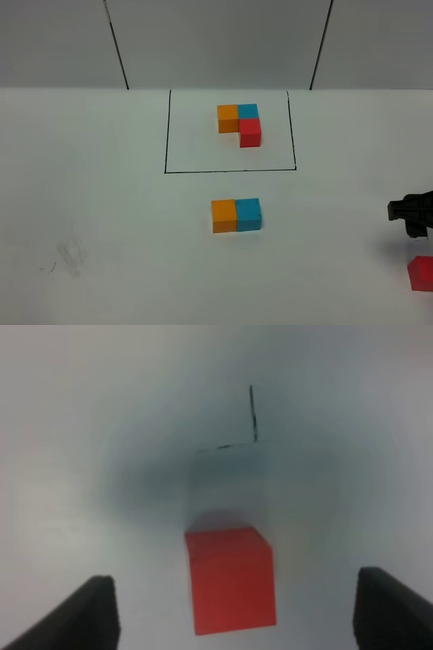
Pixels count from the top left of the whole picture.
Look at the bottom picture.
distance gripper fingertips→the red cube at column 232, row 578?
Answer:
approx. 76 millimeters
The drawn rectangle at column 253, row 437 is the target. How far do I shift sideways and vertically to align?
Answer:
17 millimeters right, 15 millimeters up
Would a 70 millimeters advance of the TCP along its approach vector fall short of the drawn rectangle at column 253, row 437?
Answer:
yes
